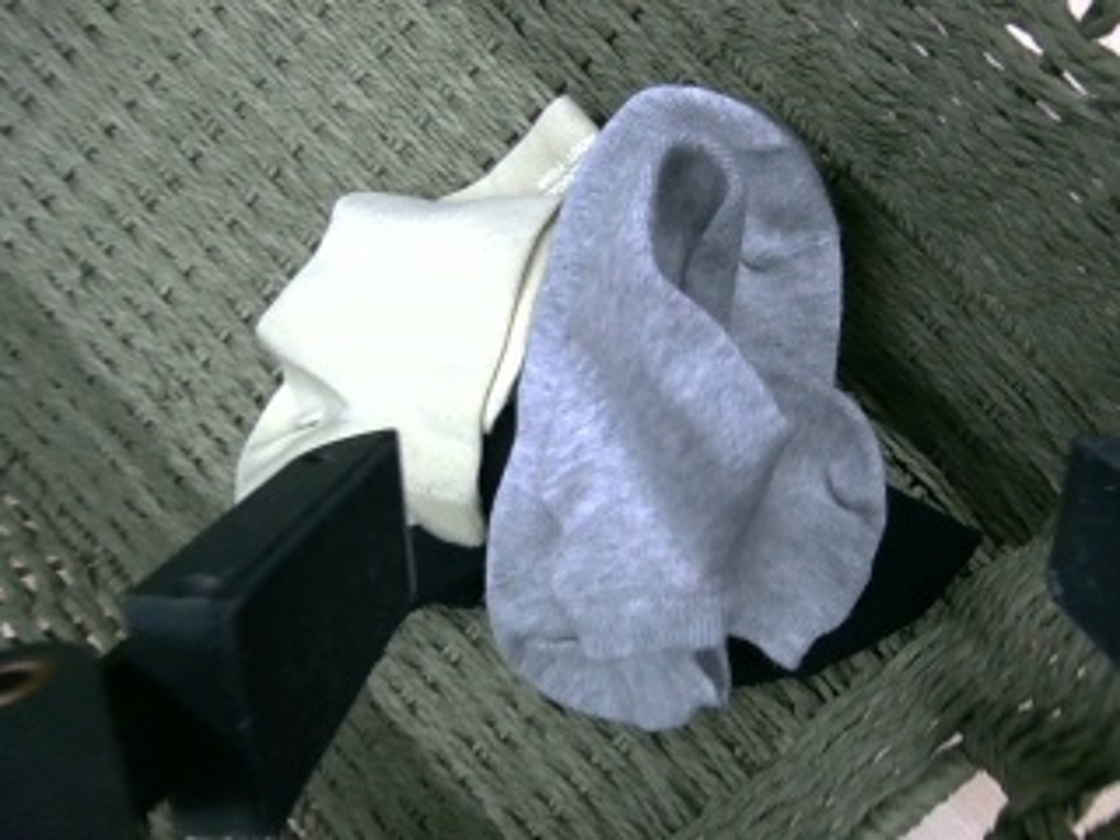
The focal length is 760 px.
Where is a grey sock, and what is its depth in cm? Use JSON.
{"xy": [687, 519], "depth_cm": 17.3}
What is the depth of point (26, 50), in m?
0.247
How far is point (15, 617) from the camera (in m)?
0.203
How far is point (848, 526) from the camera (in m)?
0.179
